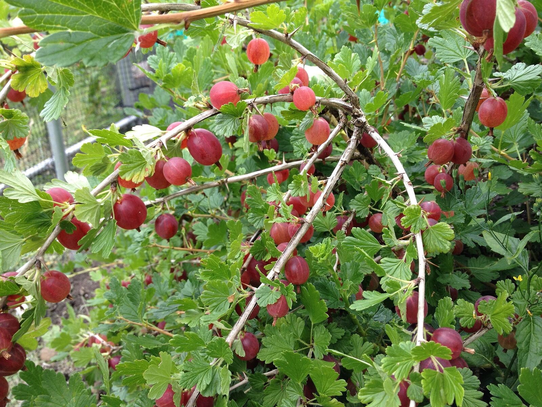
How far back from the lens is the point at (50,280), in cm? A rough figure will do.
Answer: Maybe 34 cm.
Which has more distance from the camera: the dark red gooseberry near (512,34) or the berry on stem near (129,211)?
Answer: The berry on stem lies farther out.
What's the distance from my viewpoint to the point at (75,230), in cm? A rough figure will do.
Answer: Around 33 cm.
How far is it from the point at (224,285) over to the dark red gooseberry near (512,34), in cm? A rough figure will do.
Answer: Looks like 20 cm.
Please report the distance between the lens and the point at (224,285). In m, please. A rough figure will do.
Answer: 0.32 m, roughly.
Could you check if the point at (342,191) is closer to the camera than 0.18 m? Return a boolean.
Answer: False
